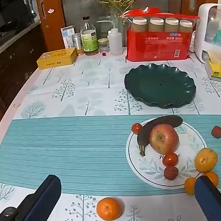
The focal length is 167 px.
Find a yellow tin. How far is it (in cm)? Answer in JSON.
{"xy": [56, 58], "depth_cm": 67.2}
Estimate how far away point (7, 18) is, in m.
1.449
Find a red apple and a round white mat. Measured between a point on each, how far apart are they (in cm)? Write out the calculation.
Red apple: at (164, 138), depth ≈ 34.9 cm
Round white mat: at (191, 141), depth ≈ 40.8 cm
Offset in the image plane ≈ 9.0 cm
Depth offset = 40.8 - 34.9 = 5.9 cm
Total distance = √(offset in the image plane² + depth offset²) = √(9.0² + 5.9²) = 10.8 cm
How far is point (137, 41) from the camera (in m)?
0.593
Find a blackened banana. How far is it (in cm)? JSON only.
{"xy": [146, 132], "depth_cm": 39.6}
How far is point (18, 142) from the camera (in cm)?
42.2
